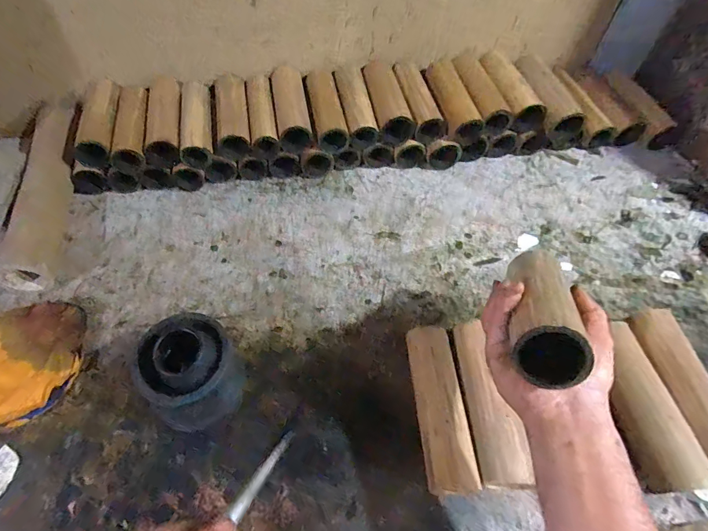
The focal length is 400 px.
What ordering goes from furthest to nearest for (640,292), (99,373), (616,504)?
(640,292), (99,373), (616,504)

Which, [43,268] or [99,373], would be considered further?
[43,268]

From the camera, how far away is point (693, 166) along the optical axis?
2.434 ft

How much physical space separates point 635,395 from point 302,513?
38.0 cm

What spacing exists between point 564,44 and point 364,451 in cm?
79.1

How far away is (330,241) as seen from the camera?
2.056 ft

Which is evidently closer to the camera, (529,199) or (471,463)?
(471,463)

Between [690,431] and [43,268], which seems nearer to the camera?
[690,431]

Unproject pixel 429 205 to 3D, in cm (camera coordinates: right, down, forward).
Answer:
(12.1, -10.0, 68.3)

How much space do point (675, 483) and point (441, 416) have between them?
22.8cm

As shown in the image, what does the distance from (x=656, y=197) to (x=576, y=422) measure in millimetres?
565

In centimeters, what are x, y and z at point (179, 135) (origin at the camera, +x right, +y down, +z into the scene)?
(-28.7, -21.2, 61.8)

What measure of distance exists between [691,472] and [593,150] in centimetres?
54.5

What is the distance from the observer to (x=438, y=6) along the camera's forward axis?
709 millimetres

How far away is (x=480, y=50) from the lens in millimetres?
767

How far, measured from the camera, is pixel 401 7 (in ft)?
2.285

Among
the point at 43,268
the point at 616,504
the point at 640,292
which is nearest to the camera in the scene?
the point at 616,504

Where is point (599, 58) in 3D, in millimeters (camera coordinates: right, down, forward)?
(472, -406, 841)

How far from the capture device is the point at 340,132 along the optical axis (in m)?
0.650

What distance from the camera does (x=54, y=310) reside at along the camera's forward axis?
0.501m

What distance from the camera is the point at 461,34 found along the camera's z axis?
2.451 feet

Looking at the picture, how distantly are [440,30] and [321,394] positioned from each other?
0.660 m

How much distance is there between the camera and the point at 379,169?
721 mm
